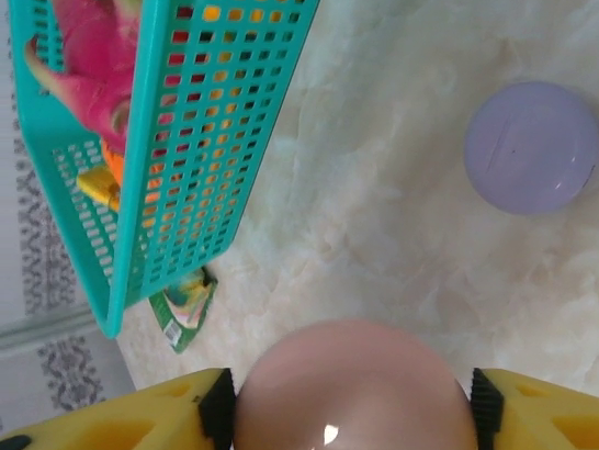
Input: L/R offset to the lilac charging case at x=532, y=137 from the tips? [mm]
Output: 64 millimetres right
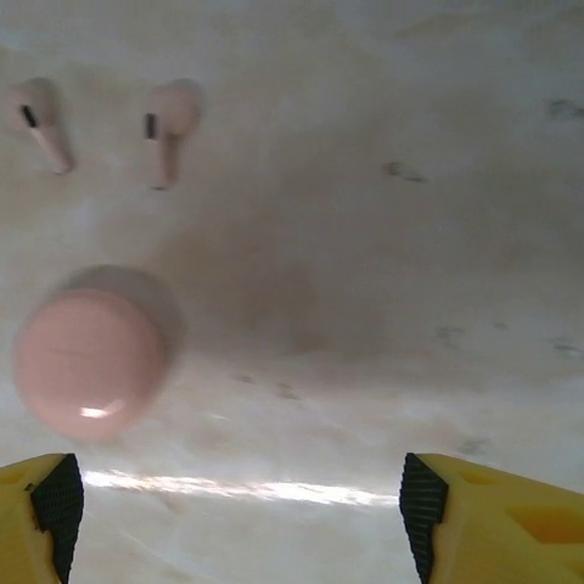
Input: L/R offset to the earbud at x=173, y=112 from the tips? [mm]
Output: 22 millimetres left
